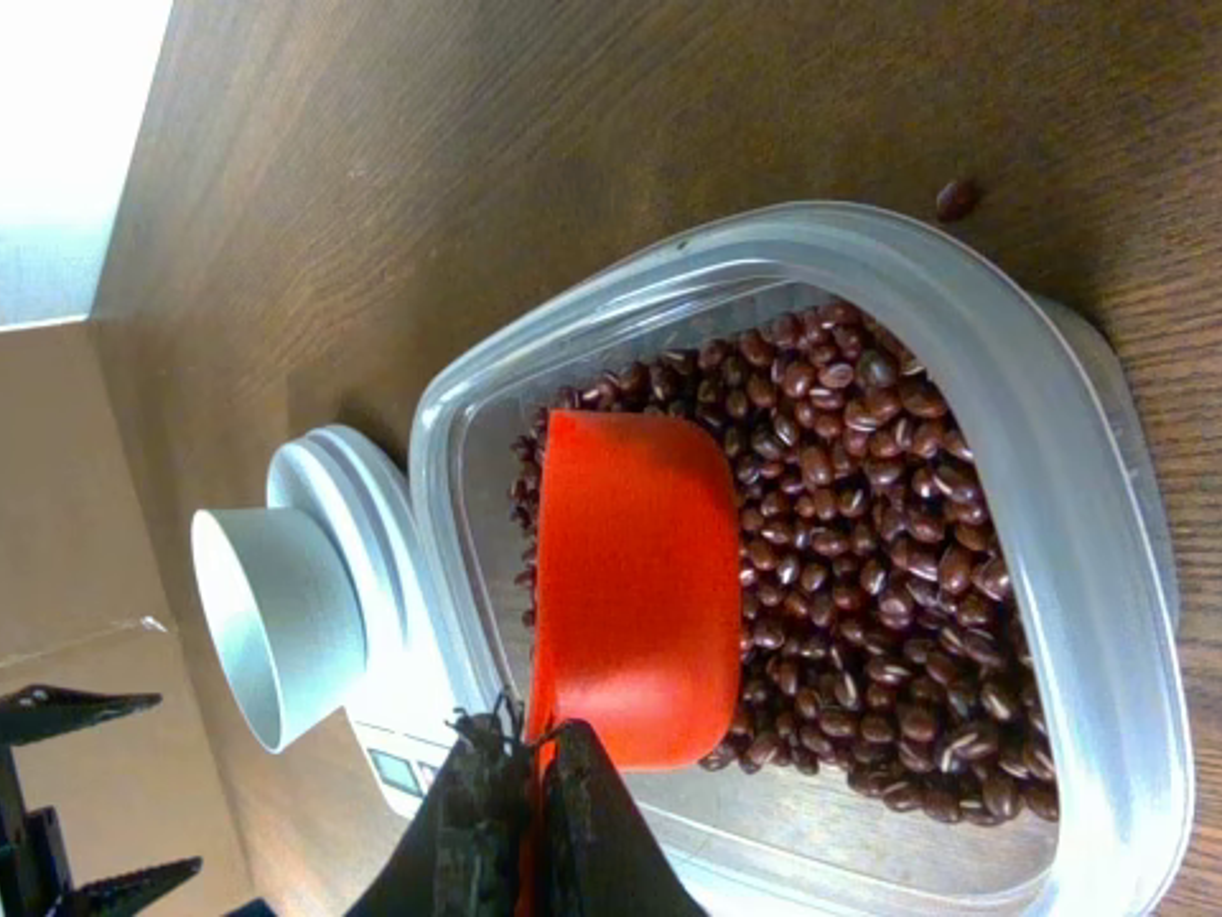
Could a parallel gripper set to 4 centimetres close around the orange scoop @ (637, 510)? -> Yes
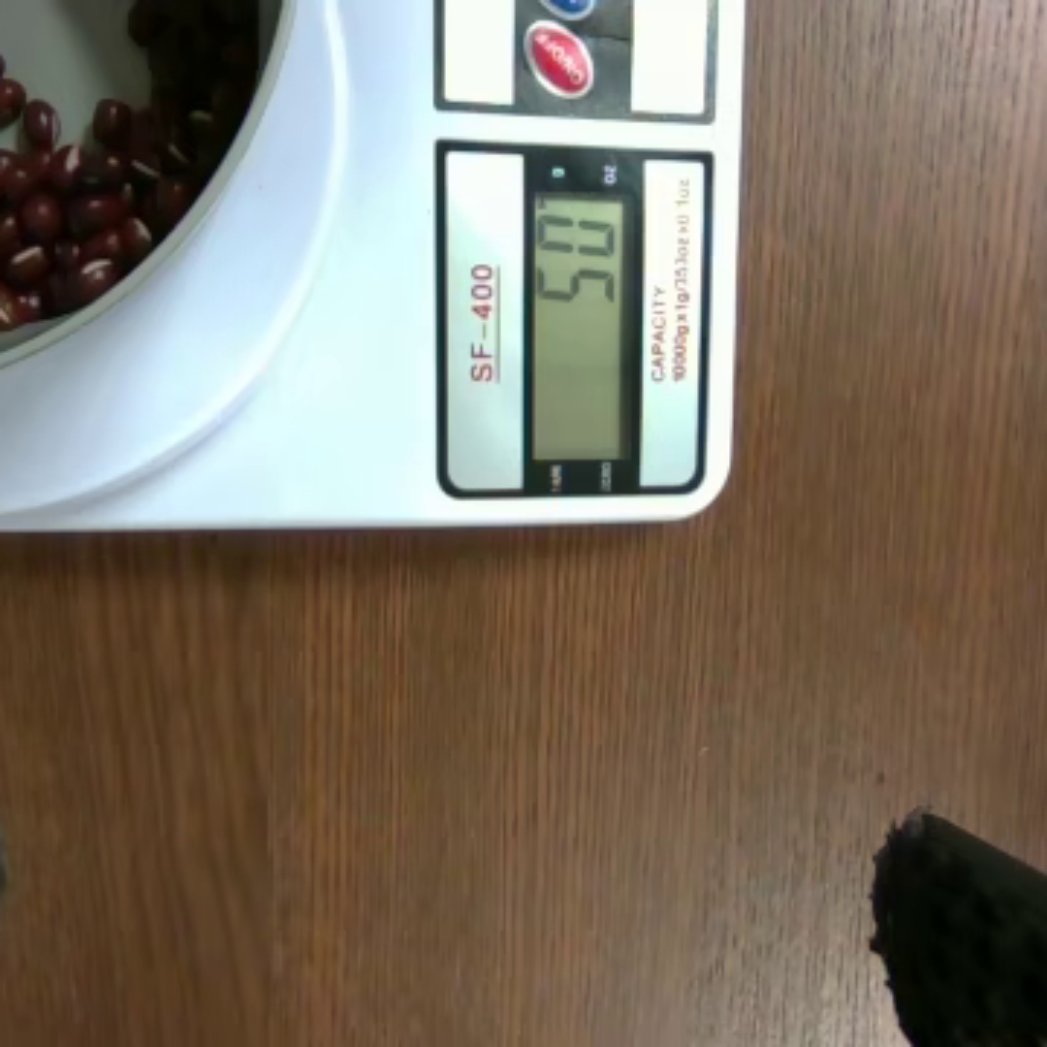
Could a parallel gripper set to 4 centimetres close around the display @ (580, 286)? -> Yes
